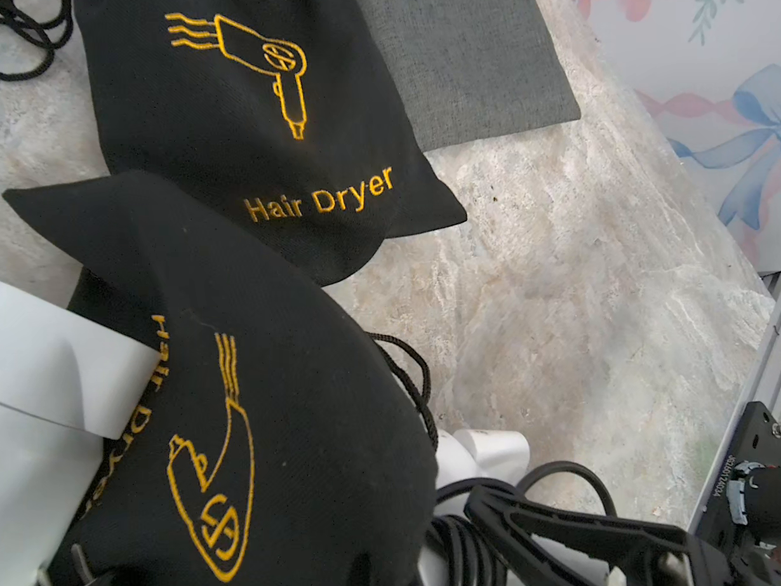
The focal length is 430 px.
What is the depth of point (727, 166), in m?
0.52
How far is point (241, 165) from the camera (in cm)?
21.9
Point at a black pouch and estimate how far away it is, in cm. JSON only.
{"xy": [246, 98], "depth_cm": 20.6}
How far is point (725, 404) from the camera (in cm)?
43.2
